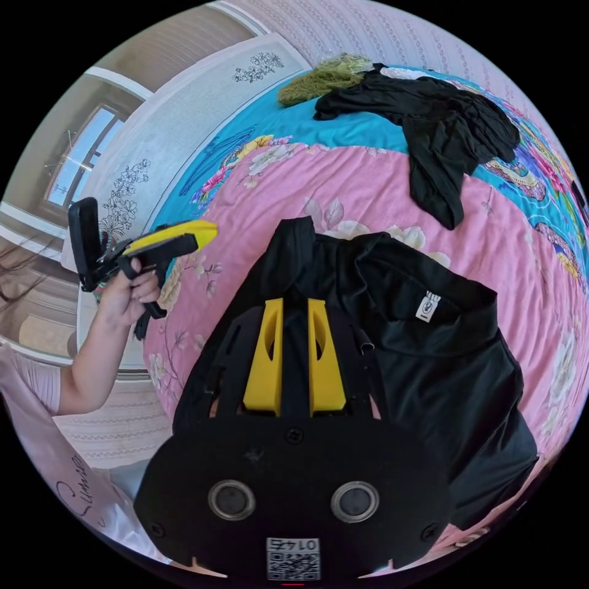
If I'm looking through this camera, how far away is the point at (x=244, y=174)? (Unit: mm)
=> 395 mm
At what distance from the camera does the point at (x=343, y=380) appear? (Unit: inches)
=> 2.6 in
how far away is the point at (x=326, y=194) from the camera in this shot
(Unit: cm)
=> 26.2 cm
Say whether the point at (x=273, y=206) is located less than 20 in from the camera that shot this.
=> yes
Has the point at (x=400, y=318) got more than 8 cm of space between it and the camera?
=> yes
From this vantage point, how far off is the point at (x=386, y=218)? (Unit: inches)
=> 8.2 in
